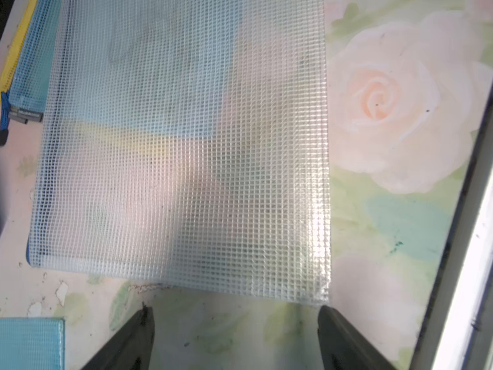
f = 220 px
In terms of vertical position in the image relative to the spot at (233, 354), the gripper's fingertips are further up.
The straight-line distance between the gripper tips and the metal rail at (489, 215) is 12.6 cm.
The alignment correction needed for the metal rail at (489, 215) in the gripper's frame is 12.0 cm to the right and 3.0 cm up.
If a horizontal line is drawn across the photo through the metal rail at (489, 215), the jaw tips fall below it.
